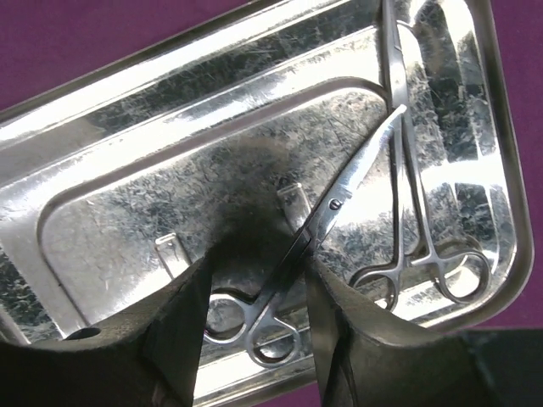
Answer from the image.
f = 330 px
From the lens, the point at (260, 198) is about 14.3 cm away.
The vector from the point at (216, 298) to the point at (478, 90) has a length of 14.3 cm.
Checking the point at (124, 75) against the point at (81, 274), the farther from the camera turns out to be the point at (81, 274).
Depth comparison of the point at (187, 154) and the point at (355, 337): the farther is the point at (187, 154).
